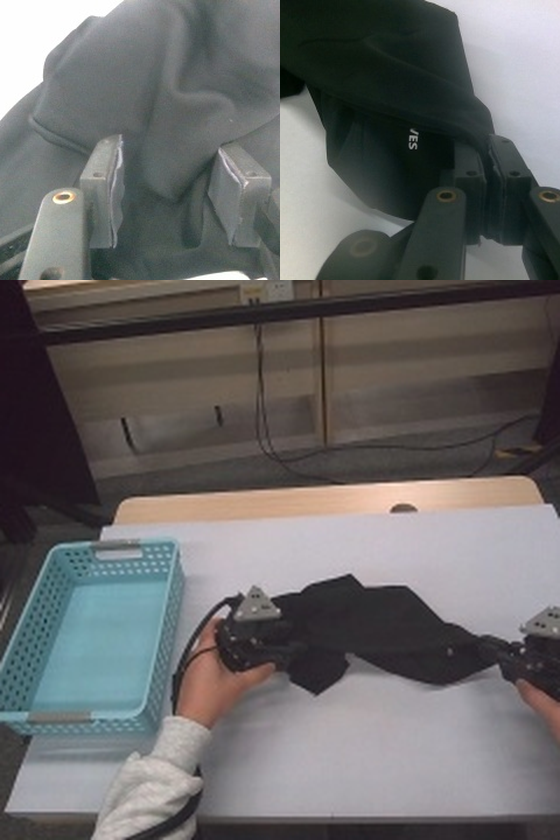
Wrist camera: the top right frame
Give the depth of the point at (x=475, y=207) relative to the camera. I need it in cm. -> 7.6
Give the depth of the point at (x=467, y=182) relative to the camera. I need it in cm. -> 7.6
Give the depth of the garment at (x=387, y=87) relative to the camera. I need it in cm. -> 12.8
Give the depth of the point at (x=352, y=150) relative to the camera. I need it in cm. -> 12.9
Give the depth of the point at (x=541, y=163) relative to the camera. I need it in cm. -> 14.9
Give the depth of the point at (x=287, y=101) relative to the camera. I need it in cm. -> 22.1
